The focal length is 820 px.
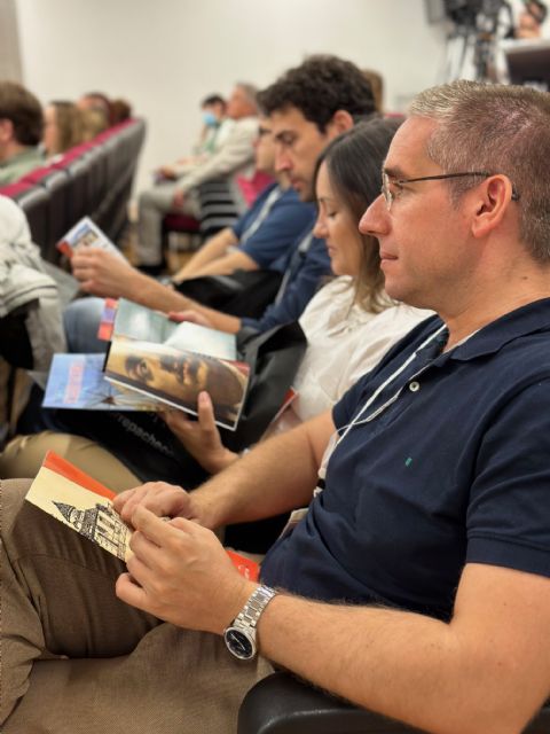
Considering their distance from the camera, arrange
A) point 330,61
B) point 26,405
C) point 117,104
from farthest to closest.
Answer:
point 117,104
point 330,61
point 26,405

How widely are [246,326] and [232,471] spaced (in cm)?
97

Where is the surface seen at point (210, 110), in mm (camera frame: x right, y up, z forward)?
(-729, 2885, 9266)

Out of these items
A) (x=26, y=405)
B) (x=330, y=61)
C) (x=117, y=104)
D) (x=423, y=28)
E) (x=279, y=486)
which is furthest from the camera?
(x=423, y=28)

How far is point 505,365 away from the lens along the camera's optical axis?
3.07 feet

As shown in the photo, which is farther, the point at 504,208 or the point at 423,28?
the point at 423,28

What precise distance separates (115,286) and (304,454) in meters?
1.09

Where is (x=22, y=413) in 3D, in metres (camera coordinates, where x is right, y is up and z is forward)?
(-0.63, -0.12, 2.05)

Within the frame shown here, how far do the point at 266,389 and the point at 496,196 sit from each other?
2.52ft

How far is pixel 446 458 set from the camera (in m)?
0.93

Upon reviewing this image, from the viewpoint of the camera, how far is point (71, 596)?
3.73ft

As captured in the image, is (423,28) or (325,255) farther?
(423,28)

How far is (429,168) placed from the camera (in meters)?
1.08

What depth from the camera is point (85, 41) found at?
10.0 metres

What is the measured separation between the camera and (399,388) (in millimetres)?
1160

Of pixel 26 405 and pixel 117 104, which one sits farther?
pixel 117 104

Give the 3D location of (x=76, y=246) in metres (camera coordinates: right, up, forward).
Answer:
(-0.57, 0.35, 2.38)

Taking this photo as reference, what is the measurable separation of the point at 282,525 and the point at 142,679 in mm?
499

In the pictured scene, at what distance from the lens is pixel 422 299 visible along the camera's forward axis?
43.9 inches

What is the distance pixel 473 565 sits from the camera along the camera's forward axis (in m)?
0.82

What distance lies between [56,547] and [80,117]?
17.4 ft

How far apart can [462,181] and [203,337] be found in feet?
2.87

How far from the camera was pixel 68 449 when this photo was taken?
1.66 m
